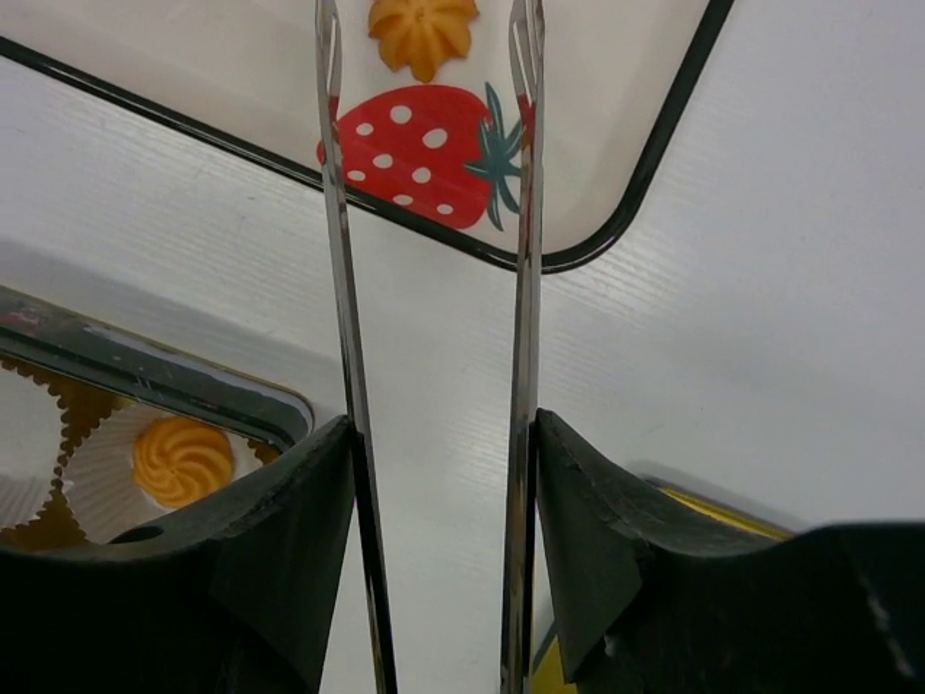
- If a curtain were drawn across the photo starting from the right edge, would the white strawberry-printed tray located at (229, 64) be hidden before the centre is?
- No
- If the white strawberry-printed tray located at (229, 64) were slid sideways to the farther side edge of the photo, which edge would it reach, right or left?
- Right
